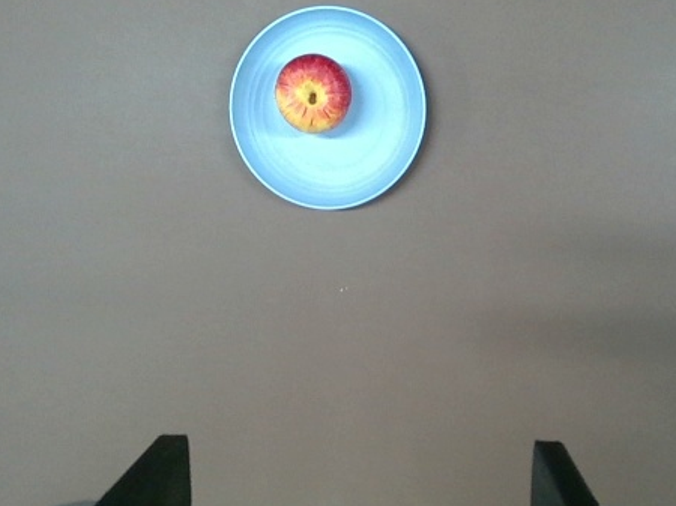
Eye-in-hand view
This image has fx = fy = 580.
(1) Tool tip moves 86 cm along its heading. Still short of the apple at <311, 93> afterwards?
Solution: no
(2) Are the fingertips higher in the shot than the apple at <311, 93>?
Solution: no
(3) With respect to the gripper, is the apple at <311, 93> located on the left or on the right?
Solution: left
